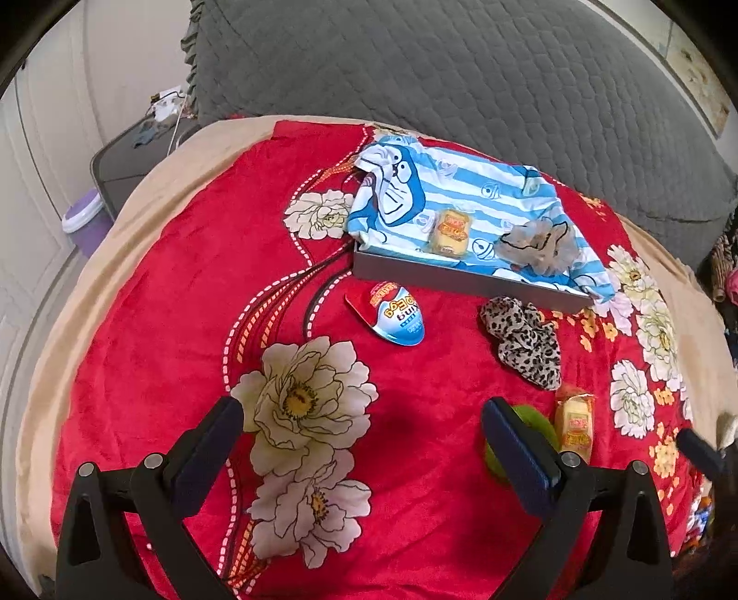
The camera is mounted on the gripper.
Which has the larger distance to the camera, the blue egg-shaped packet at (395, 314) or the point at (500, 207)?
The point at (500, 207) lies farther out.
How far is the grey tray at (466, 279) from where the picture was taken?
It's 28.0 centimeters away.
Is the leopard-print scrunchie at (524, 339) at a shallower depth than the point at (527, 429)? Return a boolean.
false
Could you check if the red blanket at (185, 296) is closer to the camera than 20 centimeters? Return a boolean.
false
